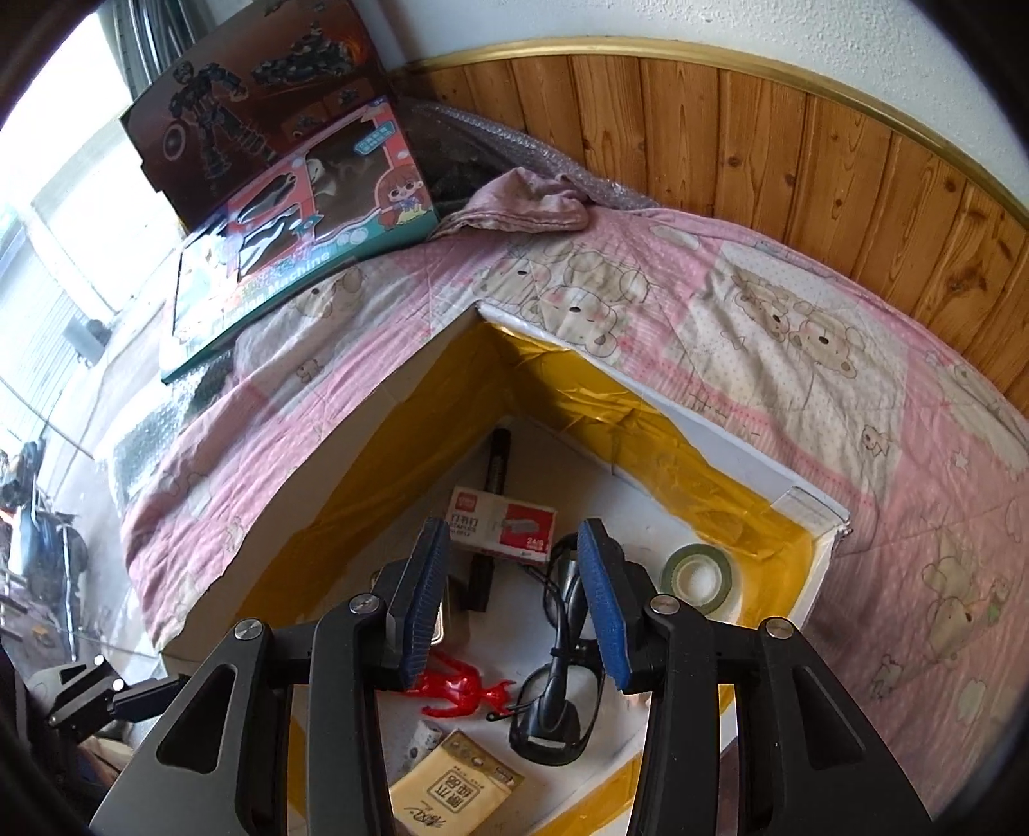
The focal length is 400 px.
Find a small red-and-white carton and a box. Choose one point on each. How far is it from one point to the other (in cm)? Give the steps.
Small red-and-white carton: pixel (491, 523), depth ≈ 24.7 cm
Box: pixel (348, 195), depth ≈ 42.7 cm
Offset across the image ≈ 41.6 cm
Depth offset = 42.7 − 24.7 = 18.0 cm
Straight-line distance = √(offset across the image² + depth offset²) = √(41.6² + 18.0²) = 45.3 cm
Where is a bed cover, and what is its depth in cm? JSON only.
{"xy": [741, 329], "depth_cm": 31.6}
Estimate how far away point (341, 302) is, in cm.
41.6
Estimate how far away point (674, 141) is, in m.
0.338
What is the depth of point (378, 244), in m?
0.417
